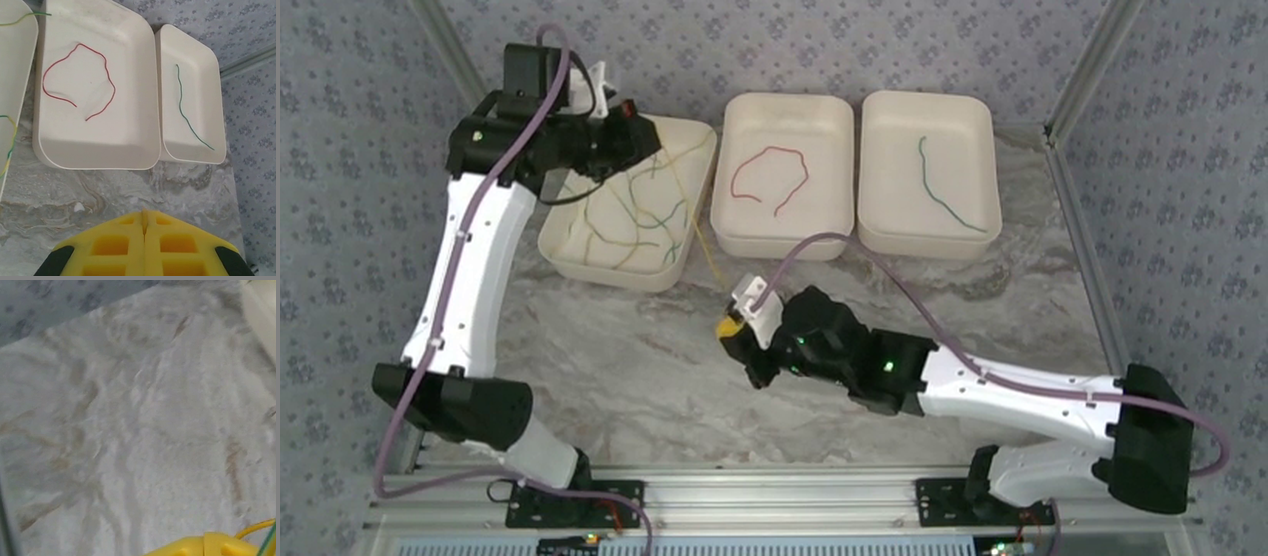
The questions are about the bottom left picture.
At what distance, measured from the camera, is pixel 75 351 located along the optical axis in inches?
20.51

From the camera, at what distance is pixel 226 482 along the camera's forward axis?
349 millimetres

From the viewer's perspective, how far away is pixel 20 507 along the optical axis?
15.27 inches

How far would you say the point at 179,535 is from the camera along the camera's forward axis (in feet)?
1.081

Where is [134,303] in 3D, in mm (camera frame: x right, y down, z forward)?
(-5, -167, 562)

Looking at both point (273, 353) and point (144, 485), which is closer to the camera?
point (144, 485)

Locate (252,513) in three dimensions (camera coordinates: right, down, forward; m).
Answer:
(0.100, 0.084, 0.324)

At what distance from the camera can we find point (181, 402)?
423 mm

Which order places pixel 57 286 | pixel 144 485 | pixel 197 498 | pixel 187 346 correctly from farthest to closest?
pixel 57 286 → pixel 187 346 → pixel 144 485 → pixel 197 498

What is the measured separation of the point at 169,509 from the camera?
13.67 inches

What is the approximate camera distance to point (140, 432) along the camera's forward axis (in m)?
0.410

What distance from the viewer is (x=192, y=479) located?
36.0 centimetres

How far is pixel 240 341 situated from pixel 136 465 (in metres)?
0.207

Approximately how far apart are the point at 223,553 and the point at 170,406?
346 millimetres

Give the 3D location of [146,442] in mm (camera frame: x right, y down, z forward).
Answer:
(10, 25, 400)

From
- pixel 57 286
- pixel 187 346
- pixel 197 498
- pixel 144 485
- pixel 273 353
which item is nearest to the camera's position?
pixel 197 498

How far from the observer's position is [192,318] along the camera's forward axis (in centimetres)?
51.3

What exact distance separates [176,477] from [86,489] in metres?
0.089

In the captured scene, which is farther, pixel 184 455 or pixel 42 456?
pixel 42 456

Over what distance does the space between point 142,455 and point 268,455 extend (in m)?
0.125

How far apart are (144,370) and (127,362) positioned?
0.096 feet

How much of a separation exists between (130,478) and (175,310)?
267 millimetres

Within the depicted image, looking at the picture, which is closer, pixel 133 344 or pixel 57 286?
pixel 133 344
